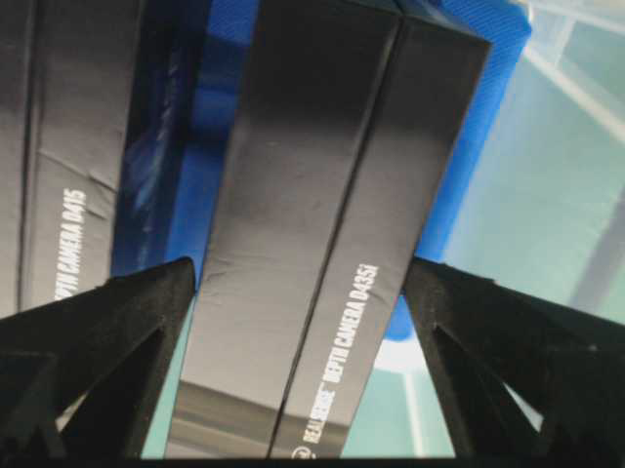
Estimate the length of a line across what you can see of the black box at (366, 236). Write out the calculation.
Actual size ≈ 2.0 cm
Endpoints: (339, 228), (413, 250)
Size in the image = √((413 - 339)² + (250 - 228)²) = 77 px
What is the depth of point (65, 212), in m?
0.165
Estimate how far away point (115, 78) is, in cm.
15.0
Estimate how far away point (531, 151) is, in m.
0.252
